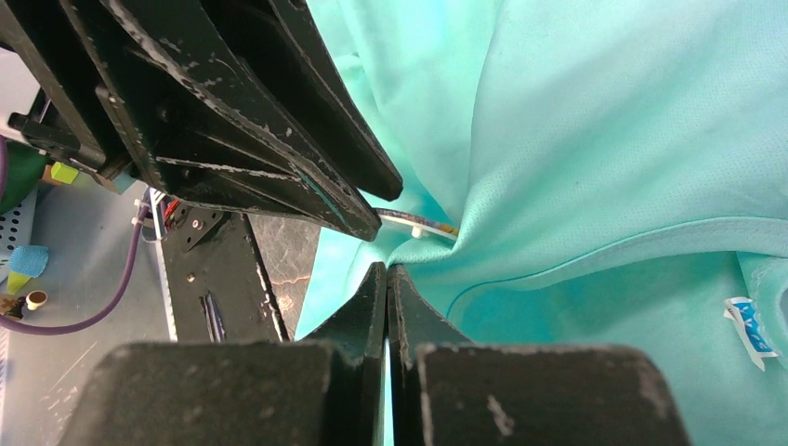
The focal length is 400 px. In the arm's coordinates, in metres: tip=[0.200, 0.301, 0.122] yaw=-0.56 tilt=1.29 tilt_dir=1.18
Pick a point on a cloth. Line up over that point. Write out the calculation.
Cloth: pixel (578, 123)
Where the gripper would land: (474, 306)
Error right in the picture ≈ 0.071 m
Error up in the picture ≈ 0.067 m
Picture right, in the arm's axes = (cos(yaw), sin(yaw)) = (cos(-0.56), sin(-0.56)) = (0.847, -0.531)
Picture up, in the arm's axes = (-sin(yaw), cos(yaw)) = (0.531, 0.847)
Move = error right · picture right + error up · picture up = 0.071 · (0.847, -0.531) + 0.067 · (0.531, 0.847) = (0.096, 0.019) m
Goal = tip + move = (0.200, 0.301) + (0.096, 0.019) = (0.296, 0.320) m
Length of the move = √(0.096² + 0.019²) = 0.098 m
Lined up already (within 0.02 m)? 0.098 ≥ 0.02, so no
